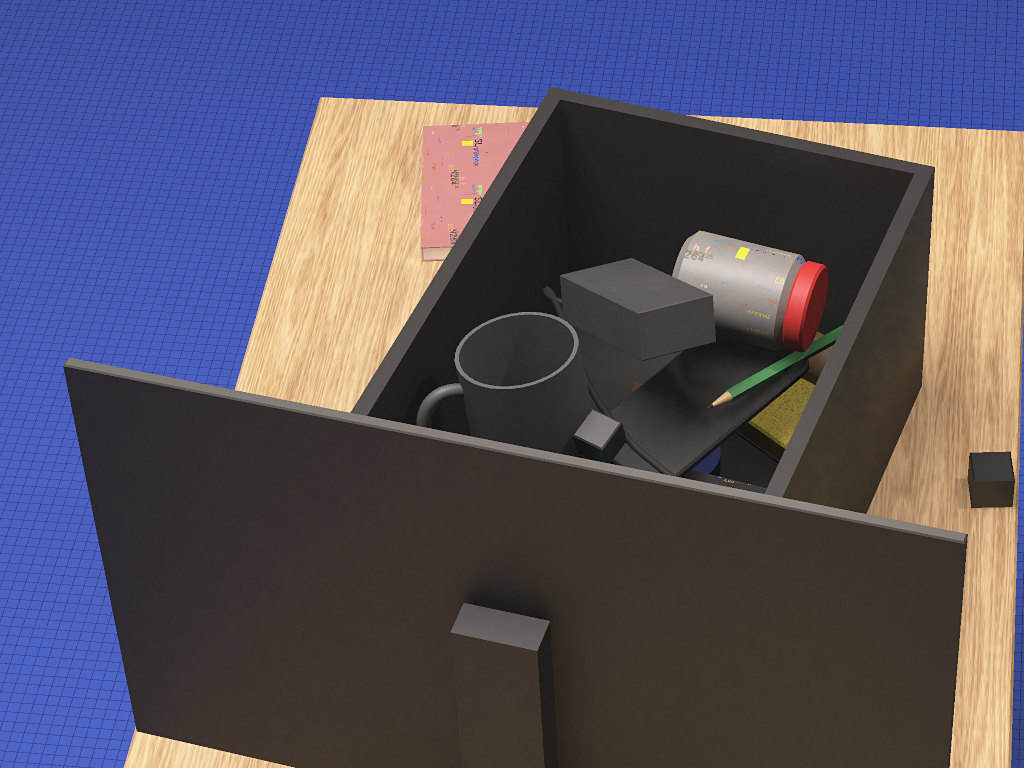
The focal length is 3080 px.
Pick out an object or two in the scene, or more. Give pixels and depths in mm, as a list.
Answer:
- jar (756, 290): 2214 mm
- pencil (777, 369): 2243 mm

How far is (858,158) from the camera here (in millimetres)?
2255

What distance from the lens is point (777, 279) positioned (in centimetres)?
221.2

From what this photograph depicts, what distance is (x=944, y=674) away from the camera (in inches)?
70.10

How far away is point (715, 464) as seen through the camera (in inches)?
91.03

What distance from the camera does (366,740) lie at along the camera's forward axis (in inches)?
78.73

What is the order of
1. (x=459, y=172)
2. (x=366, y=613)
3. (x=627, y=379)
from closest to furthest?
(x=366, y=613) < (x=627, y=379) < (x=459, y=172)

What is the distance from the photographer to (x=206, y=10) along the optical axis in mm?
4256

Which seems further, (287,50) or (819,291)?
(287,50)

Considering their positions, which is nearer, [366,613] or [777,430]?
[366,613]

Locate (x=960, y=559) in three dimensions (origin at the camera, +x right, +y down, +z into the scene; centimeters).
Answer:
(24.9, 9.7, 171.2)

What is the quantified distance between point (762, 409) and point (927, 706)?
1.571ft

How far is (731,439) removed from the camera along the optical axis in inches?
92.82

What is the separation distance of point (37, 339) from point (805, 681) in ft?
6.920

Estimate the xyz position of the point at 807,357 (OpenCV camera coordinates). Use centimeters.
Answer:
(21.6, -1.9, 225.4)

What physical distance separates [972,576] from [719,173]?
1.162ft

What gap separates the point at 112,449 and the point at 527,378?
40.0 centimetres

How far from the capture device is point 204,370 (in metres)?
3.724
